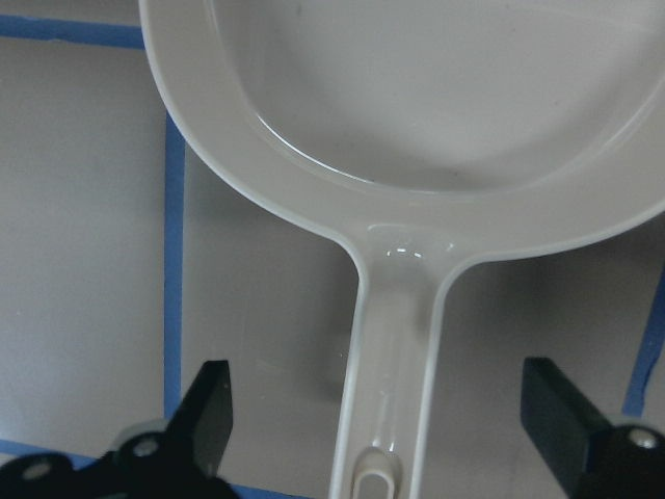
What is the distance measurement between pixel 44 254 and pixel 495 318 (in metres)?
0.240

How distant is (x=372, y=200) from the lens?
218 millimetres

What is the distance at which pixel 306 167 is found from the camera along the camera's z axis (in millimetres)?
225

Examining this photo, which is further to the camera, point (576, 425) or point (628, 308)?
point (628, 308)

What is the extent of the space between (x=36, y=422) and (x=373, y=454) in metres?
0.234

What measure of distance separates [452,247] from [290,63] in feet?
0.358

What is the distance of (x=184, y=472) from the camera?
9.1cm

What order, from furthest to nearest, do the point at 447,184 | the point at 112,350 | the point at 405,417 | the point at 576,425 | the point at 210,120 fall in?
1. the point at 112,350
2. the point at 447,184
3. the point at 210,120
4. the point at 405,417
5. the point at 576,425

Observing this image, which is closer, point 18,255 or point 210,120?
point 210,120

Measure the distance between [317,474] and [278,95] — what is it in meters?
0.206

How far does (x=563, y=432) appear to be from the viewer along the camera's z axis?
0.114m

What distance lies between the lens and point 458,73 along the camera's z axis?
212 mm

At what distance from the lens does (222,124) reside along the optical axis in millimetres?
201

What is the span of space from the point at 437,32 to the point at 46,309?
24.9 cm

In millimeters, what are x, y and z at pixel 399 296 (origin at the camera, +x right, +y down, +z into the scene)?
(22, 18, 183)

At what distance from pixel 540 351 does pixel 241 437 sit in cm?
16.9

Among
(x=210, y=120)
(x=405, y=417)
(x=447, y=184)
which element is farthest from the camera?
(x=447, y=184)

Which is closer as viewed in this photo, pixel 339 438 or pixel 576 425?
pixel 576 425

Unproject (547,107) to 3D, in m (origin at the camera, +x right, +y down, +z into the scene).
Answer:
(0.089, -0.061, 0.210)

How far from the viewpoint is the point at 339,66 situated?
8.51 inches

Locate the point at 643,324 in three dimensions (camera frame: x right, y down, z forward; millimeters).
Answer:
(146, 37, 233)

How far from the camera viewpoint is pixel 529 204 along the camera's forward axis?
203mm

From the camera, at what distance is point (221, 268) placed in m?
0.251
